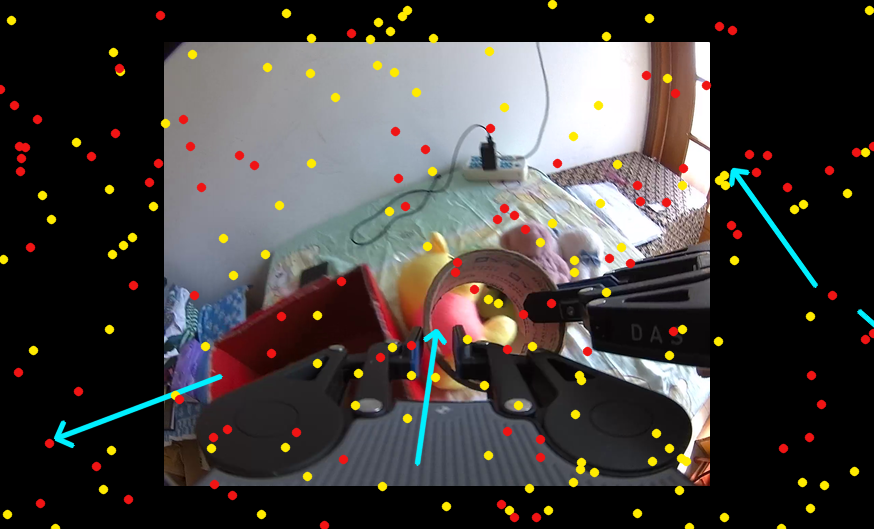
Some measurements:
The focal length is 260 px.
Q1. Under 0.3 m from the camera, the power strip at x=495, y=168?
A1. No.

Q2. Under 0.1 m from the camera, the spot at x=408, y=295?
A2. No.

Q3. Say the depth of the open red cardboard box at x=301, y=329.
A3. About 0.327 m.

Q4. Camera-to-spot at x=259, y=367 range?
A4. About 0.332 m.

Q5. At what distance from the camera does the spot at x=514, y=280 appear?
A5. About 0.162 m.

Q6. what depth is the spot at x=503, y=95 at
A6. About 0.589 m.

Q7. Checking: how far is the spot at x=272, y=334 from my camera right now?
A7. About 0.306 m.

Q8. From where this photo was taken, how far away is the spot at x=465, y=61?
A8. About 0.487 m.

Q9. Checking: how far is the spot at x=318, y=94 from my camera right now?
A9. About 0.421 m.

